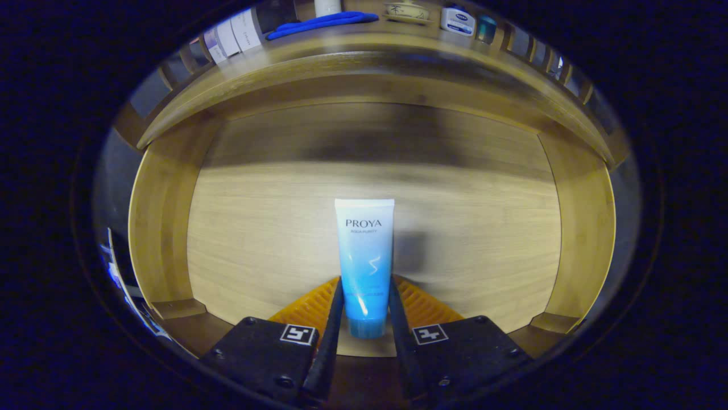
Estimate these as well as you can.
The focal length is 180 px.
> depth of the open wooden drawer at (273,228)
1: 2.4 cm
2: 4.3 cm
3: 14.4 cm
4: 7.9 cm
3
> Between the surface at (321,327) and the surface at (281,117), how much farther out is the latter?
1: 9.9 cm
2: 5.0 cm
3: 2.5 cm
1
> distance the surface at (476,294) and the surface at (493,121)
1: 4.9 cm
2: 10.5 cm
3: 48.0 cm
4: 22.5 cm
4
> Is the surface at (383,299) more remote from the camera than the surface at (493,121)?
1: No
2: Yes
1
> Report the depth value at the surface at (476,294).
1: 24.9 cm
2: 12.4 cm
3: 3.1 cm
4: 6.2 cm
2
> i need the depth for the surface at (418,242)
1: 8.4 cm
2: 13.7 cm
3: 5.2 cm
4: 3.2 cm
2
> Work out how far the surface at (493,309) is from the camera's viewpoint.
1: 11.9 cm
2: 5.6 cm
3: 2.6 cm
1
